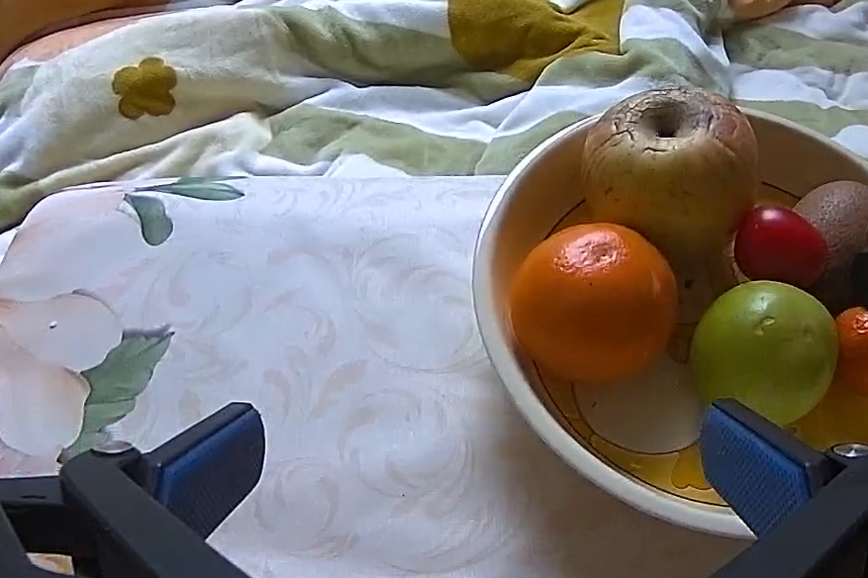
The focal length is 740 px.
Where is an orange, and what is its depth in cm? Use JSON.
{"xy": [594, 300], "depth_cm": 23.8}
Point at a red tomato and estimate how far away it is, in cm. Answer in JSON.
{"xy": [781, 245], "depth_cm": 24.7}
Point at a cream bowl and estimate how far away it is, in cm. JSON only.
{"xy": [627, 438], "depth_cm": 24.8}
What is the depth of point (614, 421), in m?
0.252
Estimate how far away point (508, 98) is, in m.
0.652
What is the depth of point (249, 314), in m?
0.290
